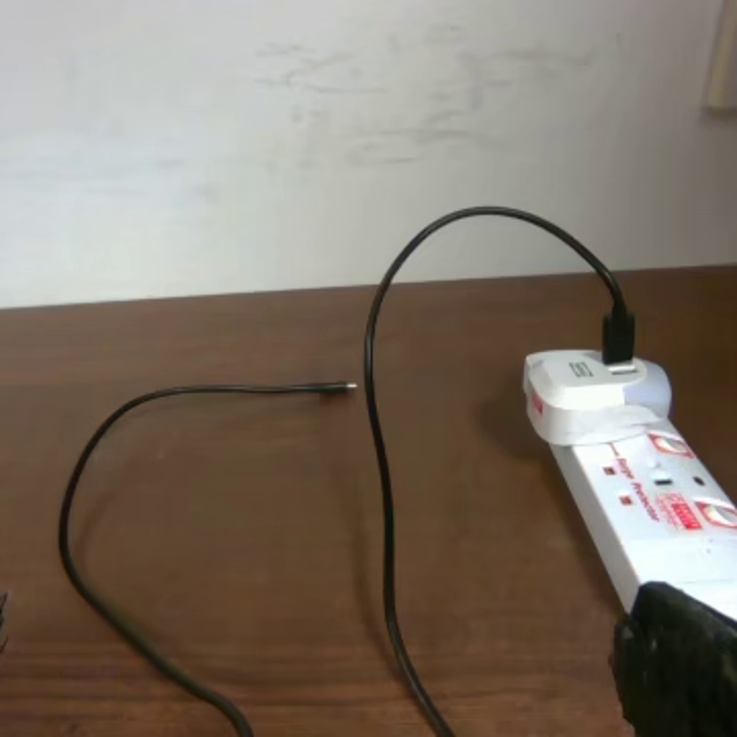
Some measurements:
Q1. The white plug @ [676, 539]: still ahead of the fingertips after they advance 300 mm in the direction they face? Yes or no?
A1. No

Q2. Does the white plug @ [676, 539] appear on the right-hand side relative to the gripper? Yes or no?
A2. Yes

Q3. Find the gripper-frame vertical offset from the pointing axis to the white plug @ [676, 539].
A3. Down: 118 mm

